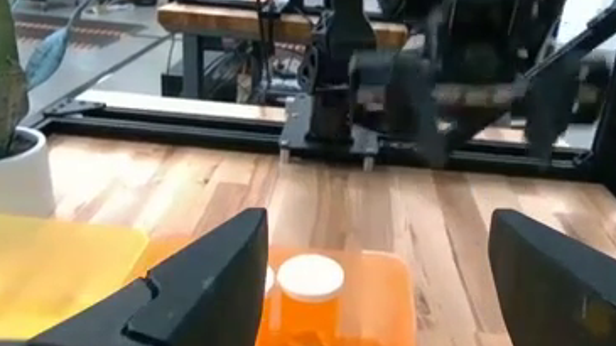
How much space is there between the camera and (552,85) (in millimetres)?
380

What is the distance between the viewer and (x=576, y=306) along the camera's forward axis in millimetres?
74

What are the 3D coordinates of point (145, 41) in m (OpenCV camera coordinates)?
(-1.238, -1.012, 4.207)

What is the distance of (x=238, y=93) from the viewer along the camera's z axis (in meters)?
2.21

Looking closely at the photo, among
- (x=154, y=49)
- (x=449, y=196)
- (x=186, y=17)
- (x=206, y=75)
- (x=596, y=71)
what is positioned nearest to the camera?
(x=596, y=71)

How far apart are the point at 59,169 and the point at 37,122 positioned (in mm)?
116

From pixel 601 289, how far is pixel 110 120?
0.78 meters

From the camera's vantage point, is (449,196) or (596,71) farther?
(449,196)

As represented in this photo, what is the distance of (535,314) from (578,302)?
0.53 inches

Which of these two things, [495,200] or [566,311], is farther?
[495,200]

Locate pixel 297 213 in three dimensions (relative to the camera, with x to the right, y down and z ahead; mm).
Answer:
(-10, 44, 607)

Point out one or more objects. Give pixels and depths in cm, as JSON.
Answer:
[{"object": "orange bin", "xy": [377, 260], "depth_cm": 41.0}]

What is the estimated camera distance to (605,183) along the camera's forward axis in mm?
704

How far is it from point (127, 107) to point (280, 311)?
0.54 m

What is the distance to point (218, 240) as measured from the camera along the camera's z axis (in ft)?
0.30

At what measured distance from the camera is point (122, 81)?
3.37 meters

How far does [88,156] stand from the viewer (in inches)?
28.04

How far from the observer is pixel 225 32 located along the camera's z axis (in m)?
1.74
